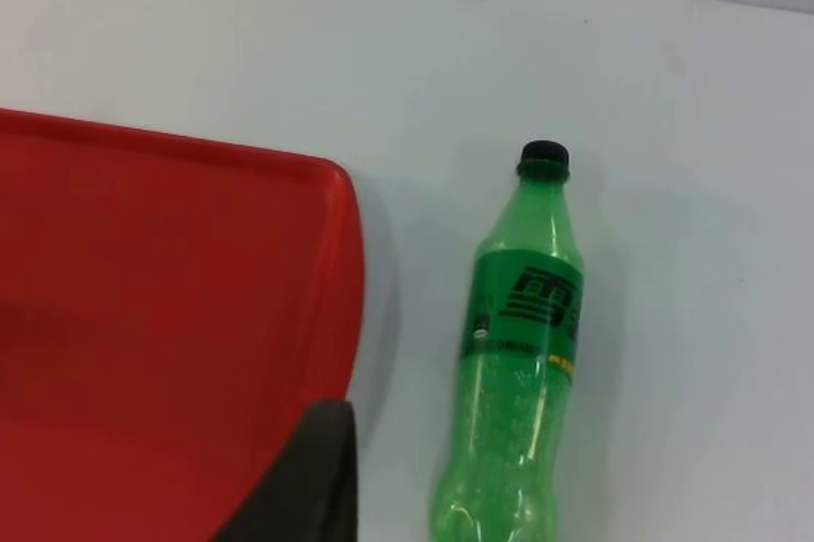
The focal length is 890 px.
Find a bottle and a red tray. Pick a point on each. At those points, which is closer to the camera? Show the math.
Bottle: at (493, 497), depth ~ 42.5 cm
Red tray: at (149, 292), depth ~ 52.5 cm
Compare the depths: 42.5 < 52.5
Closer to the camera: bottle
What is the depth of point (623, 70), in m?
0.61
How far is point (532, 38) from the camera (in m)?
0.62
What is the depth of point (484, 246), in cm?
50.1
